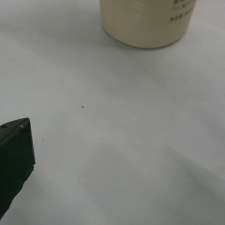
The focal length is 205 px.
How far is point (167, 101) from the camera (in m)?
0.14
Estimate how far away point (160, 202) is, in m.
0.11
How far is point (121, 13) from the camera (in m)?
0.15
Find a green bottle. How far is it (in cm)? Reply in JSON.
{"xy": [146, 21], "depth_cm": 14.6}
